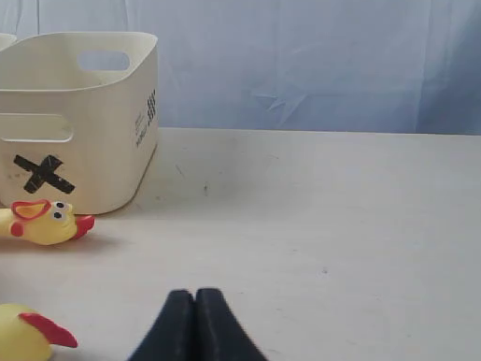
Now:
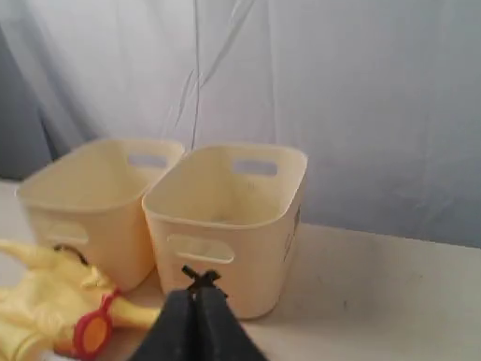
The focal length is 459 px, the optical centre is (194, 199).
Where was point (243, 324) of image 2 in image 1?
[96, 219]
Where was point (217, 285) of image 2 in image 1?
[59, 175]
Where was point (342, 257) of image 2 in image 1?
[202, 151]
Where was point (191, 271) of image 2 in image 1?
[27, 162]
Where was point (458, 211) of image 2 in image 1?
[310, 106]
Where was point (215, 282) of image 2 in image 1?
[56, 172]
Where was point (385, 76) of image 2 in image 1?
out of view
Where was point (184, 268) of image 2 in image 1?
[17, 159]
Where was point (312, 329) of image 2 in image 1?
[171, 214]
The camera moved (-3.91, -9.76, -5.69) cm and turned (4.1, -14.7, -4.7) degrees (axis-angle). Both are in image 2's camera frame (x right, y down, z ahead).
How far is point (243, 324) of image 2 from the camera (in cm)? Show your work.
In image 1: (96, 219)
Lens distortion: small
Corrected for the turn = (96, 219) rotated by (-4.1, 14.7, 4.7) degrees = (212, 248)
Shift in y = 248 - 324 = -76 px
Pixels from centre = 248 - 199 = 49 px
Depth = (focal length × move down - pixels from centre × move ahead) / shift = (459 × (-9.76) - 49 × (-5.69)) / (-76) = (-4479.84 - (-278.81)) / (-76) = -4201.03 / (-76) = 55.3 cm
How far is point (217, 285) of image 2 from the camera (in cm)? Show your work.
In image 1: (59, 175)
Lens distortion: small
Corrected for the turn = (59, 175) rotated by (-4.1, 14.7, 4.7) degrees = (181, 203)
Shift in y = 203 - 285 = -82 px
Pixels from centre = 203 - 199 = 4 px
Depth = (focal length × move down - pixels from centre × move ahead) / shift = (459 × (-9.76) - 4 × (-5.69)) / (-82) = (-4479.84 - (-22.76)) / (-82) = -4457.08 / (-82) = 54.4 cm
